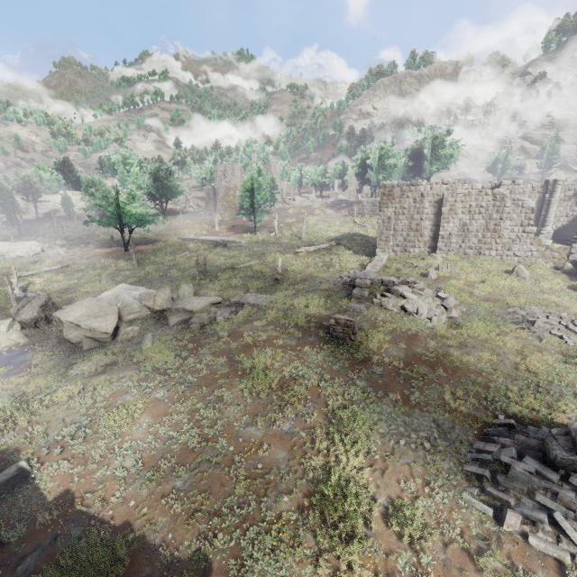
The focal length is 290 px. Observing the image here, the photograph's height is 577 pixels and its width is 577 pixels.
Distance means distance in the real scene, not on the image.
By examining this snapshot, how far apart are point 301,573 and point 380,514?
2371 mm

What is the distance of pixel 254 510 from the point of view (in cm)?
746

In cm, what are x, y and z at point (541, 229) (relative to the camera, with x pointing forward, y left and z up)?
(2867, -2513, 587)

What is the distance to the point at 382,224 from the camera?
85.5ft

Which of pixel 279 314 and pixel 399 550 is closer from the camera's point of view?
pixel 399 550

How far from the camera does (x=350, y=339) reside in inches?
542

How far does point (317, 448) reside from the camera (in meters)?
9.09

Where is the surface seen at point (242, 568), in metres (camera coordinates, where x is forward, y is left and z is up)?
(6.45, 1.04, -6.26)

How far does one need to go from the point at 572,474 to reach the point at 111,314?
2159 cm

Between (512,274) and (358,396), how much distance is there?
1682 centimetres

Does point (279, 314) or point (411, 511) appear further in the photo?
point (279, 314)

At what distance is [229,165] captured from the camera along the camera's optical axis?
6562cm

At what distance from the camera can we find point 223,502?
25.2 feet

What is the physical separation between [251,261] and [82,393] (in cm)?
2144

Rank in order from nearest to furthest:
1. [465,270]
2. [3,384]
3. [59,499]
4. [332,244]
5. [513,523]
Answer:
[513,523], [59,499], [3,384], [465,270], [332,244]

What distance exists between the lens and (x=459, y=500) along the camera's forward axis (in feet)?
24.9

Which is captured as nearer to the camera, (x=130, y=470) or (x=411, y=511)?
(x=411, y=511)

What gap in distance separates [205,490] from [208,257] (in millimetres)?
30565

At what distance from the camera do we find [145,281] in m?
29.1

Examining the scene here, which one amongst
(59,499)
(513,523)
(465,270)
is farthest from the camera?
(465,270)

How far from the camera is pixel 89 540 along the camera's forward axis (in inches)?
272

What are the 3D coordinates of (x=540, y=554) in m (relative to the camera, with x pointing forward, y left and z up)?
(6.50, -5.68, -5.99)

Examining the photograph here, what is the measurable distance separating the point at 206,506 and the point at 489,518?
7193 millimetres
